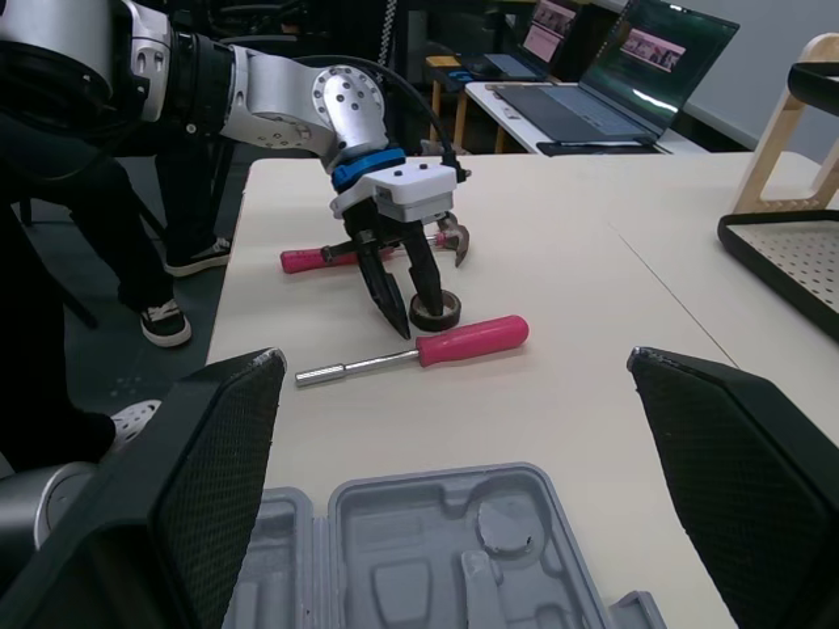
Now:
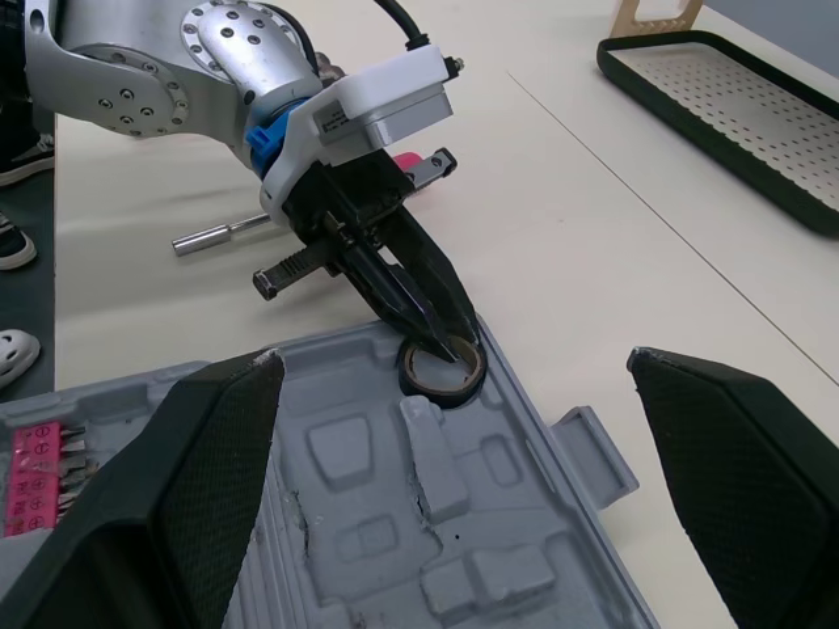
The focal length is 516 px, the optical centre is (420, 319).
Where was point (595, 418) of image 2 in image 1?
[654, 607]
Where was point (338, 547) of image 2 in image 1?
out of view
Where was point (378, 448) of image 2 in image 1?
[436, 598]
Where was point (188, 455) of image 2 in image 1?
on the gripper
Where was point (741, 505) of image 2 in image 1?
on the gripper
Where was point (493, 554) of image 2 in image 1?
out of view
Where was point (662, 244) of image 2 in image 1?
hidden
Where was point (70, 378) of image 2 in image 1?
hidden
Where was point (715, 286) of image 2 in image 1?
hidden
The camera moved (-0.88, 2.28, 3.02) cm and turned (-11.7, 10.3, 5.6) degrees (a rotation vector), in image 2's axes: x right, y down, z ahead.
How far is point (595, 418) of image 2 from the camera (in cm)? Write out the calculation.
In image 1: (654, 607)
Lens distortion: small
Without the rotation = (654, 607) rotated by (11.7, -10.3, -5.6) degrees = (554, 453)
Shift in x = 554 − 595 = -41 px
Pixels from centre = 554 − 420 = 134 px
Depth = (focal length × move right − pixels from centre × move ahead) / shift = (516 × (-0.88) − 134 × 3.02) / (-41) = (-454.08 − 404.68) / (-41) = -858.76 / (-41) = 20.9 cm
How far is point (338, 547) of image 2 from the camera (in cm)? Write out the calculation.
In image 1: out of view, so can't triangulate
Depth by eye ≈ 20.3 cm
